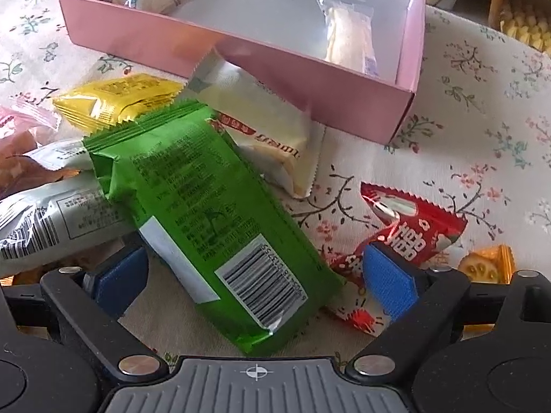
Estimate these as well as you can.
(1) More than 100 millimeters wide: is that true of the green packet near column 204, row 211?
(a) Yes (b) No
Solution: (b) No
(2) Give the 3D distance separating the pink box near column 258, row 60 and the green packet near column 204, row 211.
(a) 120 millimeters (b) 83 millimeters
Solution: (a) 120 millimeters
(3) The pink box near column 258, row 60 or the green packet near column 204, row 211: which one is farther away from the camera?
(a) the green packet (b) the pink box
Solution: (b) the pink box
